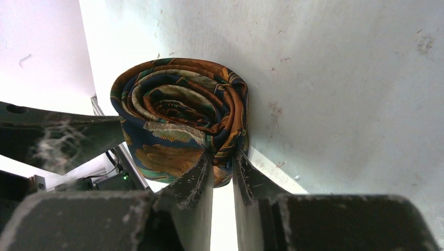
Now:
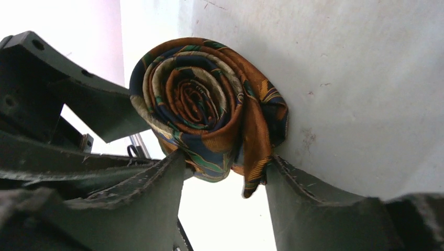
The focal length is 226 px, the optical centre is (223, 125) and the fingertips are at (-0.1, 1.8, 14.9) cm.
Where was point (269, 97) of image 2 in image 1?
[231, 80]
